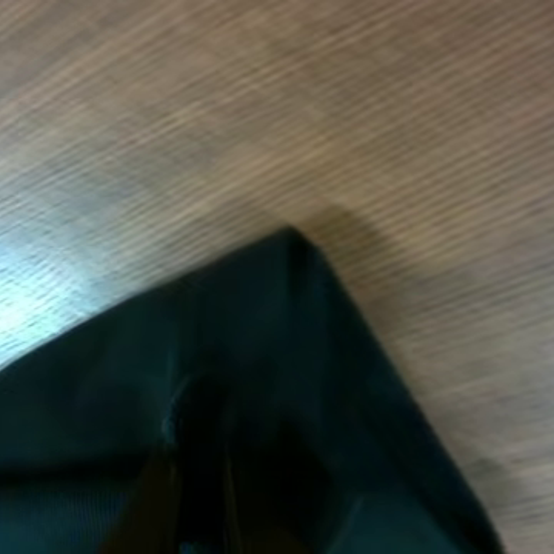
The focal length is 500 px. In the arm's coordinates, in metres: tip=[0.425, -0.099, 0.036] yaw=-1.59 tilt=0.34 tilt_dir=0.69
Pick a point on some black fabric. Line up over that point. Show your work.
Black fabric: at (16, 490)
Where the gripper would land: (246, 377)
Gap right in the picture ≈ -0.077 m
Gap up in the picture ≈ -0.048 m
Picture right, in the arm's axes = (cos(yaw), sin(yaw)) = (cos(-1.59), sin(-1.59)) = (-0.019, -1.000)
Picture up, in the arm's axes = (-sin(yaw), cos(yaw)) = (1.000, -0.019)
Move = gap right × picture right + gap up × picture up = -0.077 × (-0.019, -1.000) + (-0.048) × (1.000, -0.019) = (-0.047, 0.078) m
Goal = tip + move = (0.425, -0.099) + (-0.047, 0.078) = (0.378, -0.021) m
Length of the move = √((-0.047)² + 0.078²) = 0.091 m
Lined up to begin with (within 0.02 m)? 0.091 ≥ 0.02, so no
